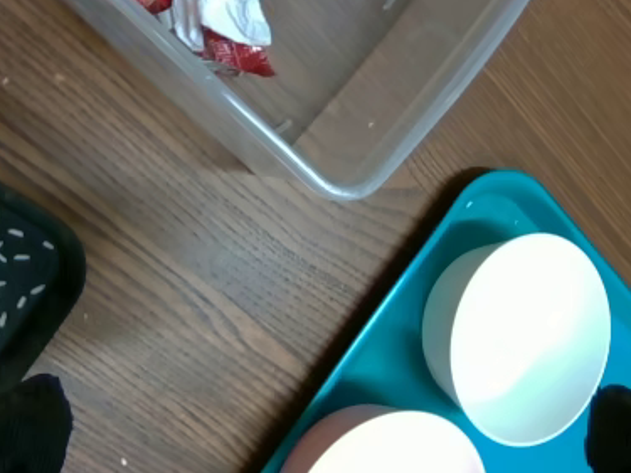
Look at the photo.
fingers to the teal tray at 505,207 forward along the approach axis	25 centimeters.
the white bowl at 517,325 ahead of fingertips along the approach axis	21 centimeters.
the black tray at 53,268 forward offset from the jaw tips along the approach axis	13 centimeters.
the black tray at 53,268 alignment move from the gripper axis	Left: 12 centimeters, then down: 6 centimeters.
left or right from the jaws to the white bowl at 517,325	Right.
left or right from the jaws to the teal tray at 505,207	Right.
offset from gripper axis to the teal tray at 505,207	Right: 11 centimeters, then down: 8 centimeters.
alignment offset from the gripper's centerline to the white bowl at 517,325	Right: 12 centimeters, then down: 14 centimeters.
